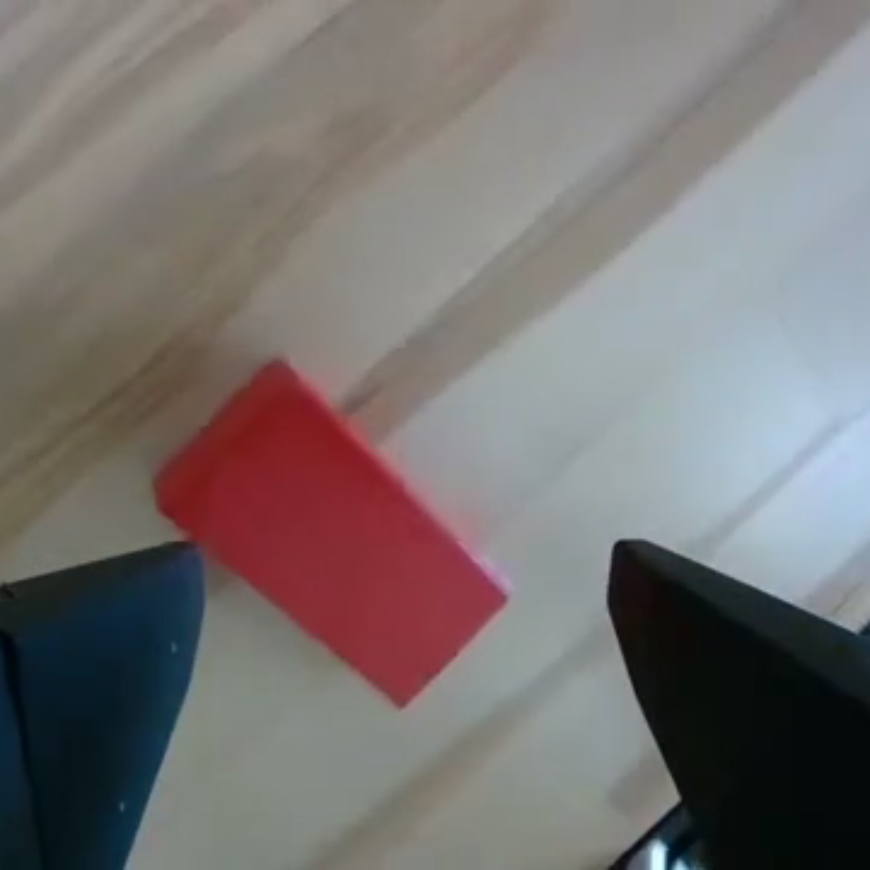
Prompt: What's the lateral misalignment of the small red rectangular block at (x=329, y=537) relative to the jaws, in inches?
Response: Probably 0.4 in left.

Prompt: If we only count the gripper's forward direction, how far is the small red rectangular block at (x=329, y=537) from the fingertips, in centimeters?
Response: Looks like 2.5 cm.

